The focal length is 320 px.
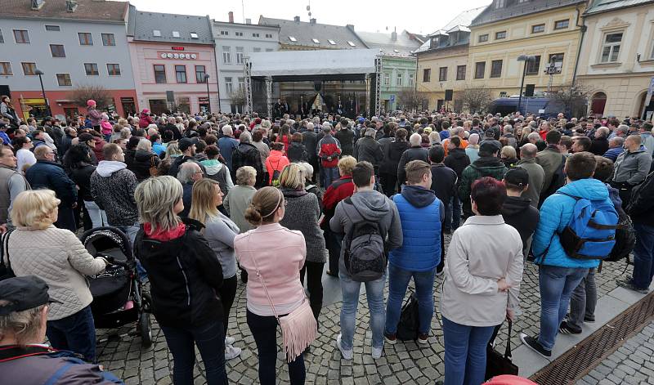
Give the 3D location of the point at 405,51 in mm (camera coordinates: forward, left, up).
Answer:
(45250, -11214, 19987)

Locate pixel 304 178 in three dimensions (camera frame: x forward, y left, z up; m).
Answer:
(3.07, 0.22, 0.13)

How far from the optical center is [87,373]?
1209 millimetres

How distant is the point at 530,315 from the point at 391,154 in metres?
3.72

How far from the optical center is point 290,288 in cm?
227

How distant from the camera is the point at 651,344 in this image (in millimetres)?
3277

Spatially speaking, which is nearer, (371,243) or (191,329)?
(191,329)

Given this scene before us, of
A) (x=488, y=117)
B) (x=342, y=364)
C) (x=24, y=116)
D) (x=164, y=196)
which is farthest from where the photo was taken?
(x=24, y=116)

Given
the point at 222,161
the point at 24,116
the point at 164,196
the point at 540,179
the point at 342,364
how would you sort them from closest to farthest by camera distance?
1. the point at 164,196
2. the point at 342,364
3. the point at 540,179
4. the point at 222,161
5. the point at 24,116

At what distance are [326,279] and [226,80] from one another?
34047mm

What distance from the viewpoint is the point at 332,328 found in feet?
11.5

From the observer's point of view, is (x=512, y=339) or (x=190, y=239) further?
(x=512, y=339)

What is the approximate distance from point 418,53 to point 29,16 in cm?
3673

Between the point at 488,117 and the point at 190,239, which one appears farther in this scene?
the point at 488,117

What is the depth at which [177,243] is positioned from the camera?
197 centimetres

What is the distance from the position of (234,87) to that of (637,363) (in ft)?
119

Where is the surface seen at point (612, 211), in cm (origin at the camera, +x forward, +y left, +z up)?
(274, -246, -16)

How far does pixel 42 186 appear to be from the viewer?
14.4ft

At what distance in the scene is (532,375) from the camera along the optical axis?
2.81m

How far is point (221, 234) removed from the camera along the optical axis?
2.72 m

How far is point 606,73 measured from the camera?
21062mm

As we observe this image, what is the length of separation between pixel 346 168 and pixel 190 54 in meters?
34.4

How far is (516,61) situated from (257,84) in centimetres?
2183
